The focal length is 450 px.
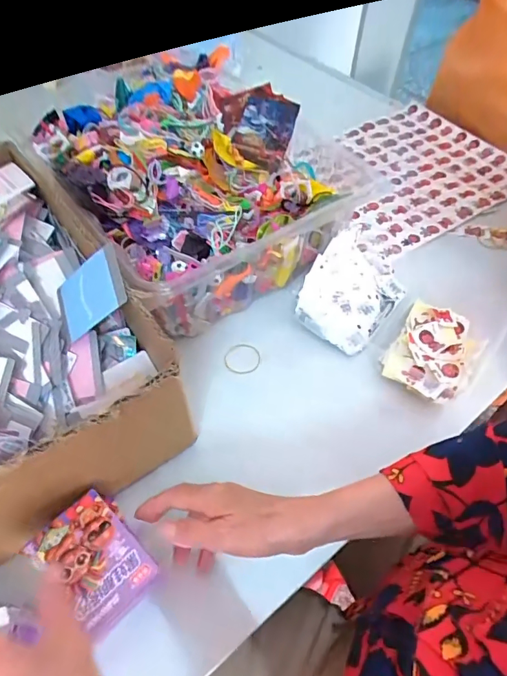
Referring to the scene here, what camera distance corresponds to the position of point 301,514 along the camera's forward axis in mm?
338

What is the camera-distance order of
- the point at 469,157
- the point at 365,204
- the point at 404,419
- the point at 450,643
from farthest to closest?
the point at 469,157 → the point at 365,204 → the point at 404,419 → the point at 450,643

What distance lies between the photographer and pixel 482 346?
54.0cm

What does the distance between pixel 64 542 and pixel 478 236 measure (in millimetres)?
692

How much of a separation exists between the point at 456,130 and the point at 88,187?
0.724m

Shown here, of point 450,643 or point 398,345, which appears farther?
point 398,345

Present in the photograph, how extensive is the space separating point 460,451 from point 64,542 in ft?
1.055

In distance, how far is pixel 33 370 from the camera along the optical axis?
0.400 metres

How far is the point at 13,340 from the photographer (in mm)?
406

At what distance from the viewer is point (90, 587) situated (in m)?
0.333

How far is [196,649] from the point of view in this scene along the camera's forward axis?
0.377 meters

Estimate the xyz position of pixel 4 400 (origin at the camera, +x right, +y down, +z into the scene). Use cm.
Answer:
(-21.3, 5.4, 38.1)

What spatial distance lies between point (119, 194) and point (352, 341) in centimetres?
34.2

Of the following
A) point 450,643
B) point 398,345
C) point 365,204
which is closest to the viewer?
point 450,643

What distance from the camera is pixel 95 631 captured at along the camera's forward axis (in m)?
0.318

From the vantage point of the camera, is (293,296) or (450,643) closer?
(450,643)

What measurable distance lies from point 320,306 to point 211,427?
197 mm

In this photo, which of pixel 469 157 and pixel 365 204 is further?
pixel 469 157

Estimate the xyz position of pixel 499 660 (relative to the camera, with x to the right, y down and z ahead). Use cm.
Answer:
(13.4, 17.6, 24.3)

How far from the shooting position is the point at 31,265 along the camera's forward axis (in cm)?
45.2

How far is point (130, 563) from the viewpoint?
34.4 cm

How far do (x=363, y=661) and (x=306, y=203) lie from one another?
1.639 feet

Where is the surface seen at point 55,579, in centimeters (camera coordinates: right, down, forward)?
(-12.6, 15.3, 28.3)
